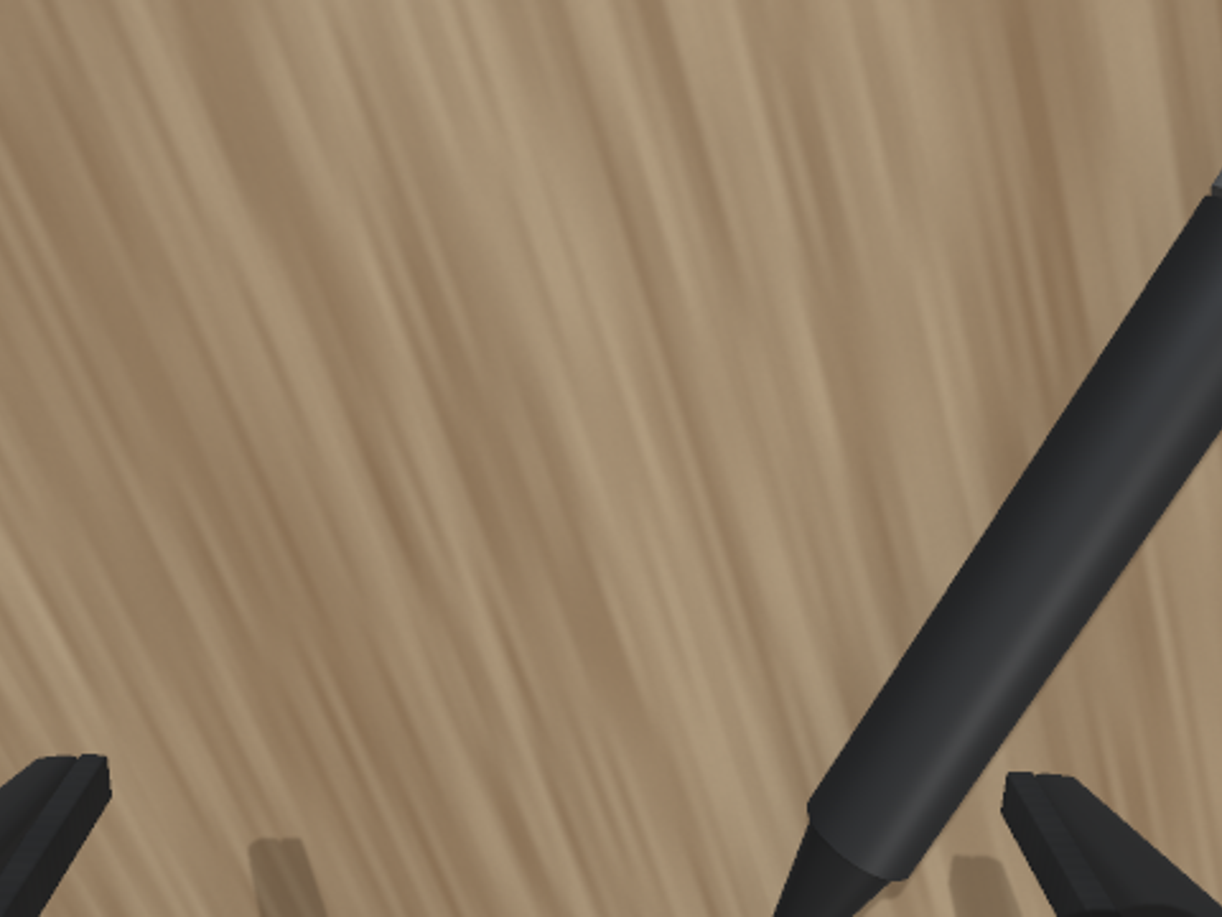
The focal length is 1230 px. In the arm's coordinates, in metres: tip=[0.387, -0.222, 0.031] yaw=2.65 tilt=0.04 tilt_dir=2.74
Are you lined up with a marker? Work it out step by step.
Marker: at (1095, 490)
Going straight down, the gripper lands at: (551, 607)
Error right in the picture ≈ 0.056 m
Error up in the picture ≈ 0.020 m
Picture right, in the arm's axes = (cos(yaw), sin(yaw)) = (cos(2.65), sin(2.65)) = (-0.882, 0.472)
Picture up, in the arm's axes = (-sin(yaw), cos(yaw)) = (-0.472, -0.882)
Move = error right * picture right + error up * picture up = 0.056 * (-0.882, 0.472) + 0.020 * (-0.472, -0.882) = (-0.059, 0.009) m
Target = tip + move = (0.387, -0.222) + (-0.059, 0.009) = (0.328, -0.213) m
Distance to move = sqrt((-0.059)^2 + 0.009^2) = 0.060 m
Lined up (within 0.02 m)? 0.060 >= 0.02, so no
